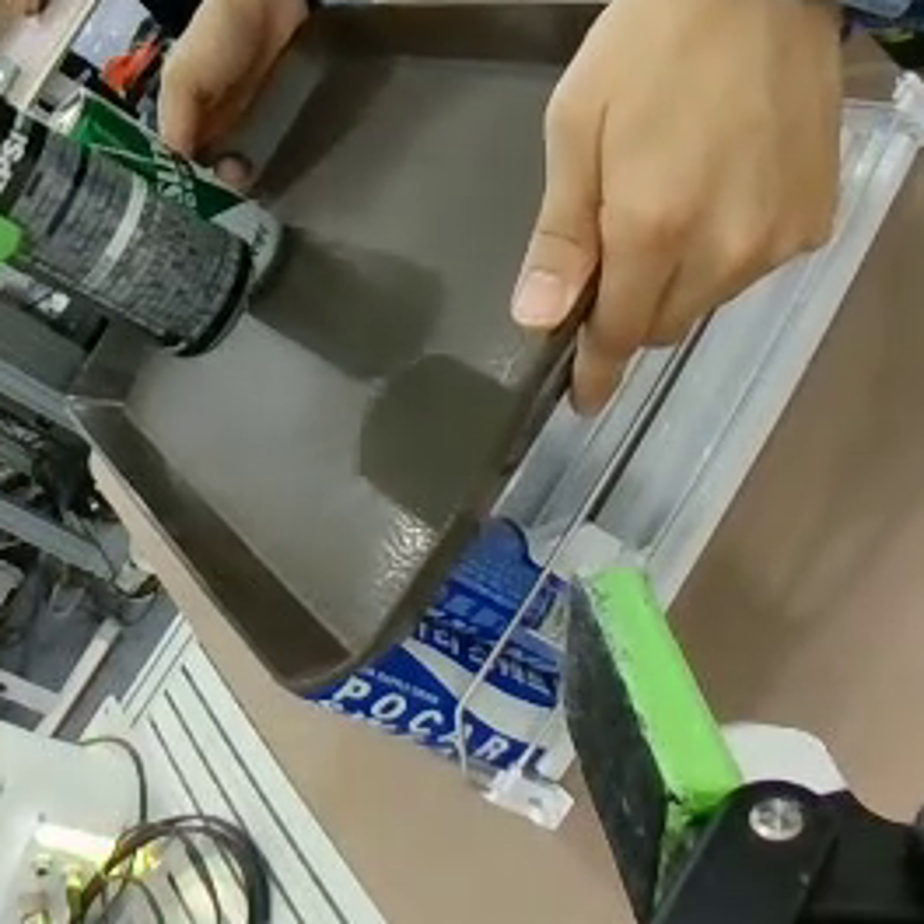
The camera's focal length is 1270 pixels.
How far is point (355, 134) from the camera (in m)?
0.675
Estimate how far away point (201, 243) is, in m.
0.499
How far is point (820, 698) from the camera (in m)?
0.459
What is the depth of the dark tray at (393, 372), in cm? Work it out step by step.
Physical span ≈ 30.4 cm
Edges: (199, 578), (570, 5)
Span in the image = √((570 − 199)² + (578 − 5)²) = 683 px
Distance from the camera = focal length × physical span ÷ span in the image = 1270 × 30.4 ÷ 683 = 56.5 cm
